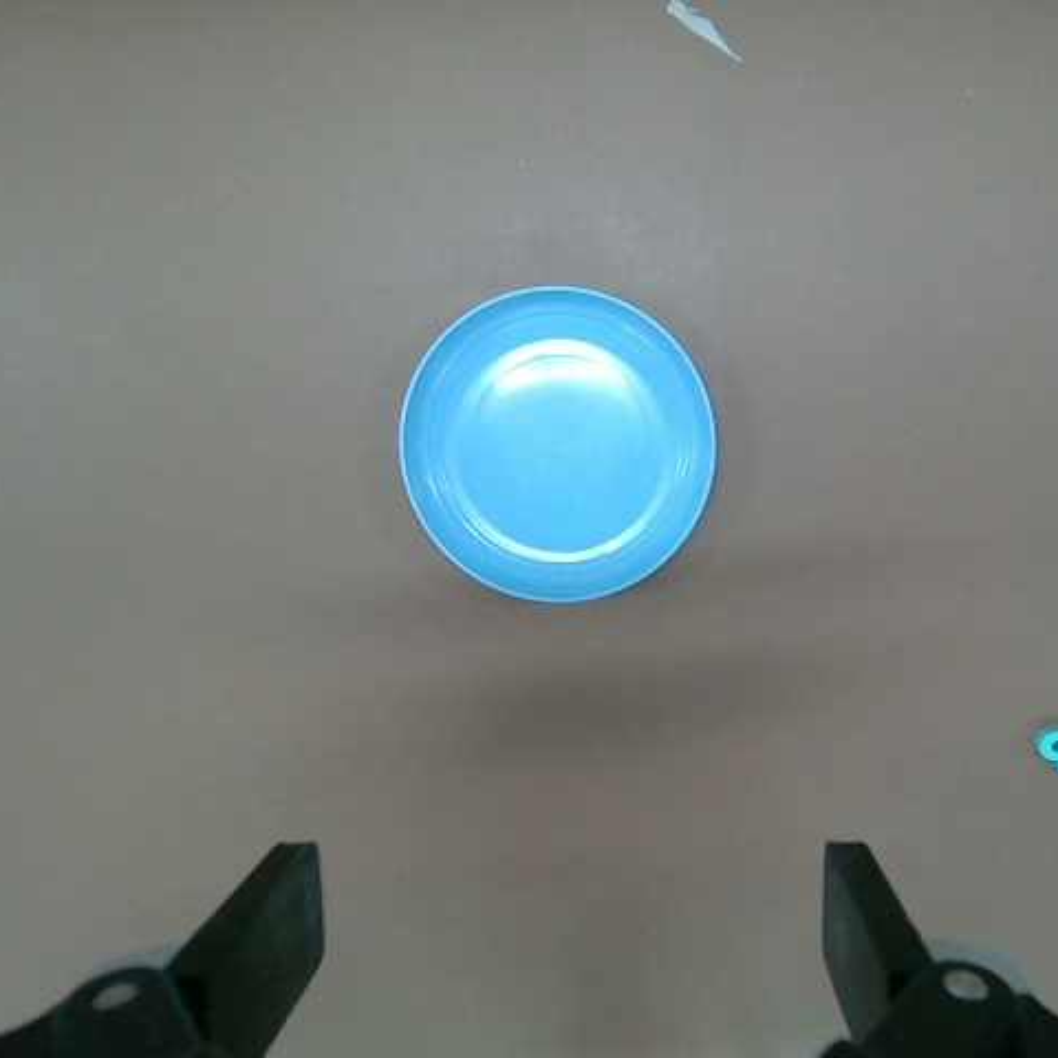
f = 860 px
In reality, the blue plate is 19.9 cm wide.
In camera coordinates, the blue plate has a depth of 55.0 cm.
